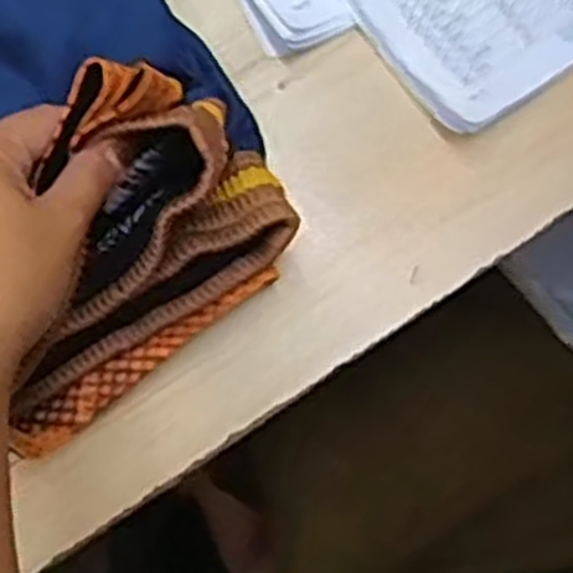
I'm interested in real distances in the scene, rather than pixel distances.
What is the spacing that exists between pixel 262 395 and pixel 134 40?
17.1 cm

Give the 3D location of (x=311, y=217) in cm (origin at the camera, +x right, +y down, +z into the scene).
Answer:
(1.2, -3.4, 46.0)

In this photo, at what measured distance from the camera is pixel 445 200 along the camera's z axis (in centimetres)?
46.1

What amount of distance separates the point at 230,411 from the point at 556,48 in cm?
23.9

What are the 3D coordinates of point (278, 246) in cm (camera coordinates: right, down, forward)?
(-0.4, -1.8, 42.5)

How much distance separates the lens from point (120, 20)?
0.419 meters

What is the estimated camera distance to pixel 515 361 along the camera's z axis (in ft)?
1.687

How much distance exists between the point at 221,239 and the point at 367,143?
98 millimetres

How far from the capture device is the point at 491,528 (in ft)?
1.474

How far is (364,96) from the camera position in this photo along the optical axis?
1.524 ft

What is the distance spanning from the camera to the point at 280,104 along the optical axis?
18.18 inches

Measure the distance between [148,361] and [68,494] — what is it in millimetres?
67

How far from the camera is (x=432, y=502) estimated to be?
47.1cm

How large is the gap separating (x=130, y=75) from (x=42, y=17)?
0.073 metres

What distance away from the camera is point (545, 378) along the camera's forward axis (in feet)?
1.682

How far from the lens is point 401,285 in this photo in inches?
17.97

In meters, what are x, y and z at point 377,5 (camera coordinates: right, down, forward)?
(0.046, -0.140, 0.467)

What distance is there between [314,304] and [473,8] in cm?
16.8
